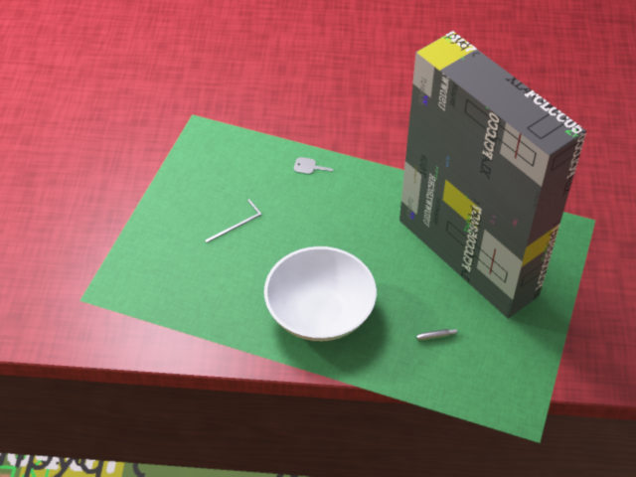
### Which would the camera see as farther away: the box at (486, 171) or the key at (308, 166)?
the key

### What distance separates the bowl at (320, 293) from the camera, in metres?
approximately 1.29 metres

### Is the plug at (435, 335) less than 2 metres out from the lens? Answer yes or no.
yes

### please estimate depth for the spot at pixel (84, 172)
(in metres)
approximately 1.42 metres

